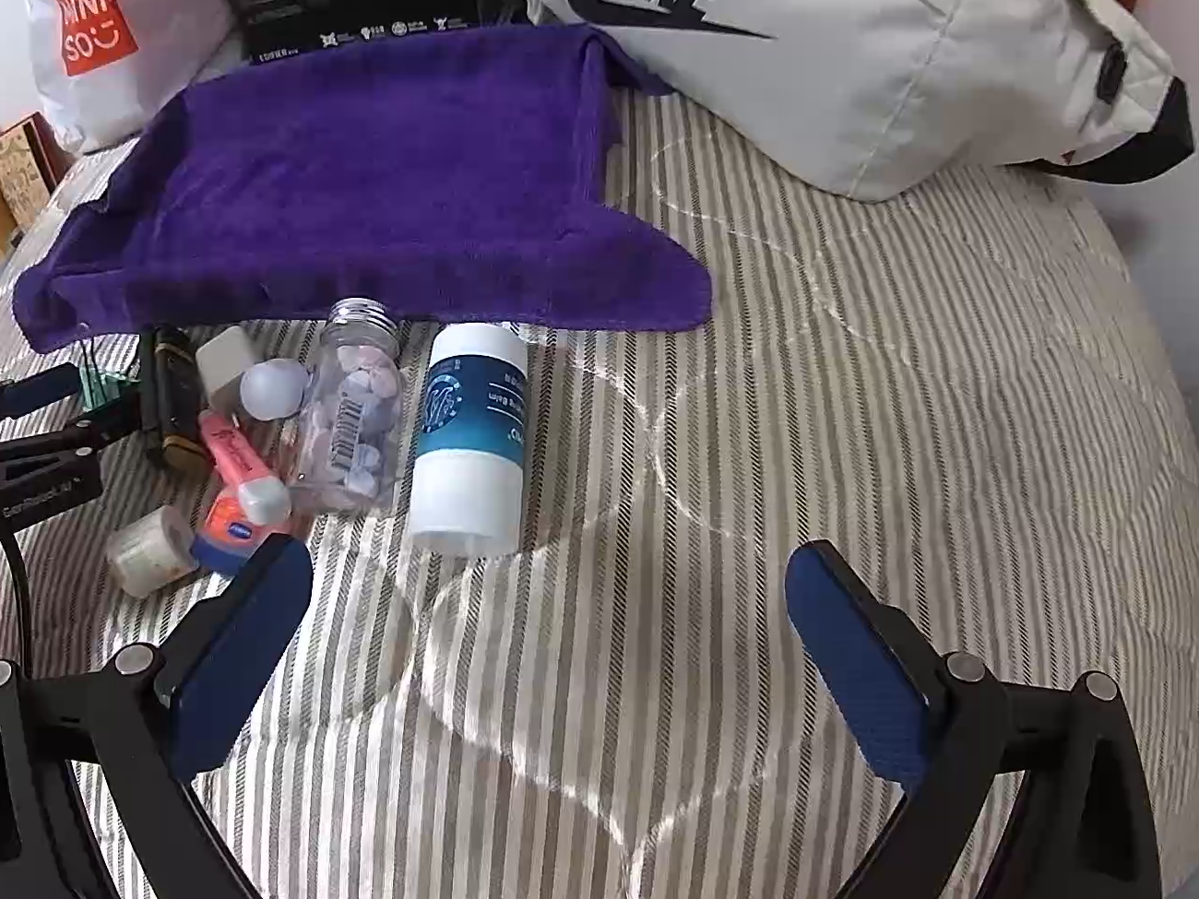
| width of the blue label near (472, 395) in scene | 3.3 centimetres. |
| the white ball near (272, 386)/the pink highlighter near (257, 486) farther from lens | The white ball. |
